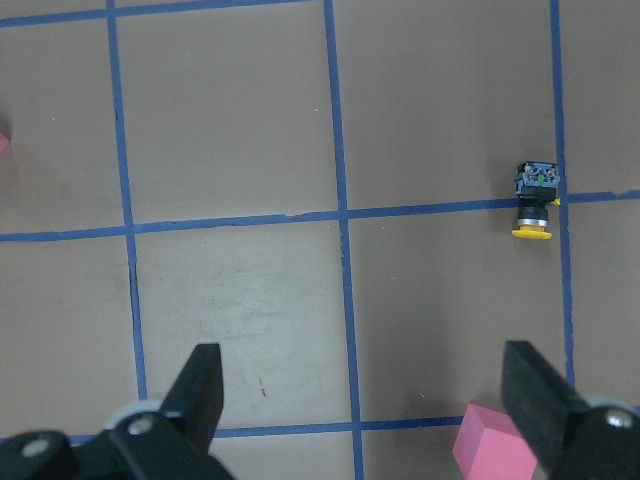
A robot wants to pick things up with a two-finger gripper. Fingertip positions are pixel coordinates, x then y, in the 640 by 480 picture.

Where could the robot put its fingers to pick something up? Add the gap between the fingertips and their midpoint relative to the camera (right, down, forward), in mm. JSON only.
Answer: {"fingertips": [[503, 197], [562, 203]], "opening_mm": 63, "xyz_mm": [220, -41, 501]}

